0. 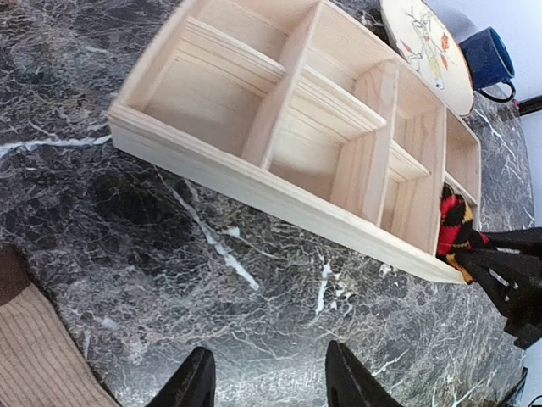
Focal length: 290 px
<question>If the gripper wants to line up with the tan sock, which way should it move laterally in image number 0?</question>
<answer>left</answer>
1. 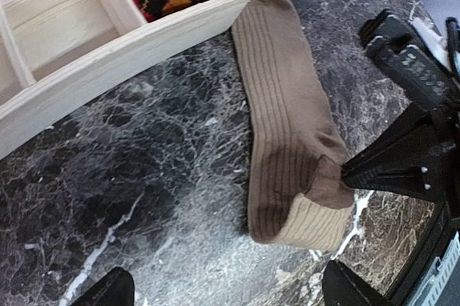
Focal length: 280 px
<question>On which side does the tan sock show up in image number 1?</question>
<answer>right</answer>
